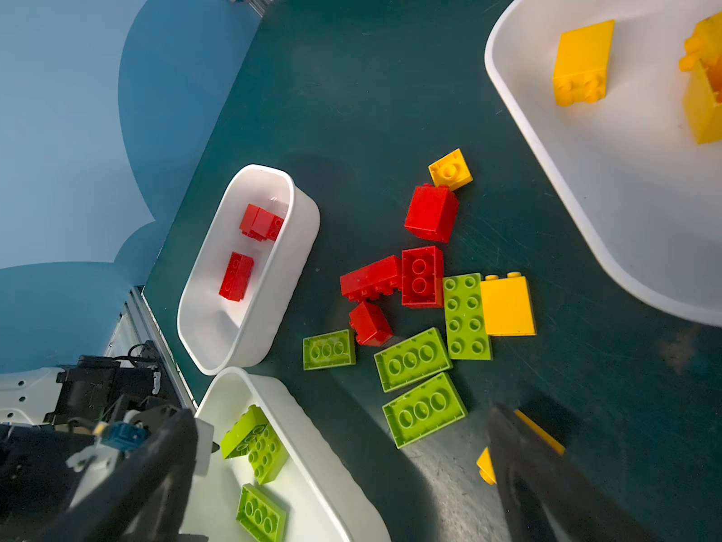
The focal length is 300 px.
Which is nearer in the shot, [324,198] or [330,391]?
[330,391]

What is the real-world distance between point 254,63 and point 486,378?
2.297ft

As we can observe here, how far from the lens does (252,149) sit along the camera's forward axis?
0.534 m

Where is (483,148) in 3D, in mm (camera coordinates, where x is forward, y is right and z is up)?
(290, 114, 109)

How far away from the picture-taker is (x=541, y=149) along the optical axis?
20.0cm

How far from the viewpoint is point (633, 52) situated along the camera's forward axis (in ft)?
0.784

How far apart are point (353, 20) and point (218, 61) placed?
1.256ft

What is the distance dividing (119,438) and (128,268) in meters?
0.638

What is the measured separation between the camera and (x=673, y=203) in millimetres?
211

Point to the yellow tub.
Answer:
(602, 211)

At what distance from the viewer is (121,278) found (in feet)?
2.262

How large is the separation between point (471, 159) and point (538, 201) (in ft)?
0.234

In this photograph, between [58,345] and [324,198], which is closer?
[324,198]

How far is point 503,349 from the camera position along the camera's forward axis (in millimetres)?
248

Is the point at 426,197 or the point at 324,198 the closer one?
the point at 426,197

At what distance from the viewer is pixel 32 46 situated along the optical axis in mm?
448

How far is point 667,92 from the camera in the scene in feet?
0.734

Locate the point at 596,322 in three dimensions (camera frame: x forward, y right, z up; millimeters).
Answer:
(222, 156, -31)
